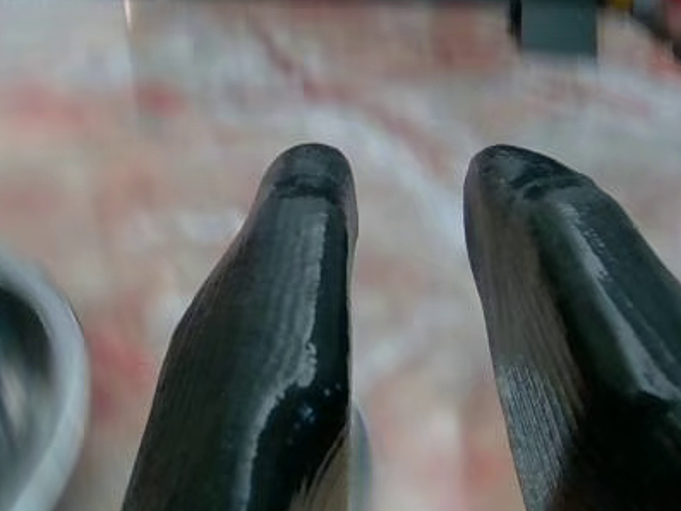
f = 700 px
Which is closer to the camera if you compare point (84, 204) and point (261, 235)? Point (261, 235) is closer.
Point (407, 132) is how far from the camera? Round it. I'd say 46 cm.
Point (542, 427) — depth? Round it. Its depth is about 7 cm.
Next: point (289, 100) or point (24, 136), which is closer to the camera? Point (24, 136) sits closer.
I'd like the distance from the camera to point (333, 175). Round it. Depth: 9 cm.
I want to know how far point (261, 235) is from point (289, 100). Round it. Estimated: 45 cm.
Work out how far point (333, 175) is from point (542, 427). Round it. I'd say 4 cm.
